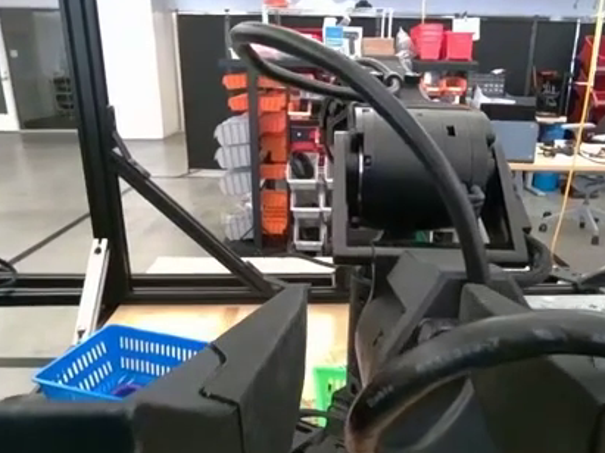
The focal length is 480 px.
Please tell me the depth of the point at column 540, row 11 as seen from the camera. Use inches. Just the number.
176.7
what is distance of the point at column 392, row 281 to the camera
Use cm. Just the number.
17.0
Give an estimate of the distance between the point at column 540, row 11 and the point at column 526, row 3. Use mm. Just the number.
165
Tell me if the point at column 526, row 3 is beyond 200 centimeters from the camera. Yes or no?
yes
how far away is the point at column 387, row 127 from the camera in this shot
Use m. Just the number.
0.199
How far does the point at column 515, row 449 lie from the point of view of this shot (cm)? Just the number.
7.7
